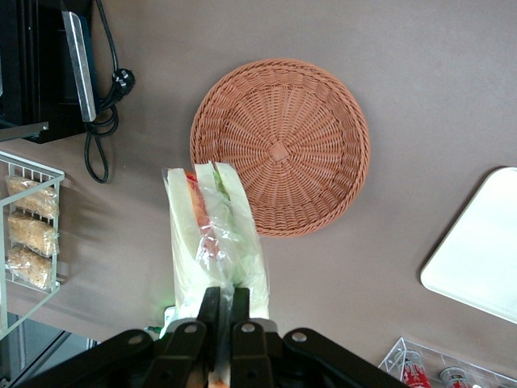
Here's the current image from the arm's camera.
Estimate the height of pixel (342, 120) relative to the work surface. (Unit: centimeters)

2.4

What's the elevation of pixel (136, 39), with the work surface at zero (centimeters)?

0.0

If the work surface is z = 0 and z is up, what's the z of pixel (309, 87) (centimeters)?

2.2

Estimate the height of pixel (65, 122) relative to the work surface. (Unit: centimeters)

6.4

